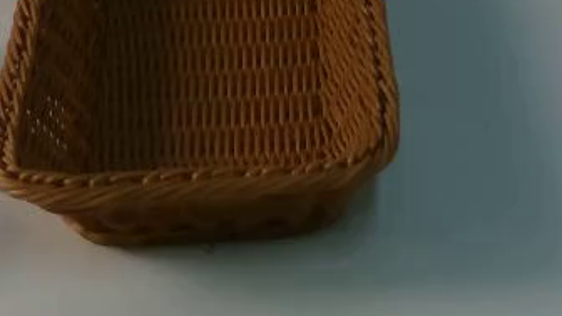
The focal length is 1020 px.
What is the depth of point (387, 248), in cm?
51.7
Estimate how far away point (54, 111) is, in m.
0.54
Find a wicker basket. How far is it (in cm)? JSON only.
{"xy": [196, 92], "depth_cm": 59.7}
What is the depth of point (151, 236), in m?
0.52
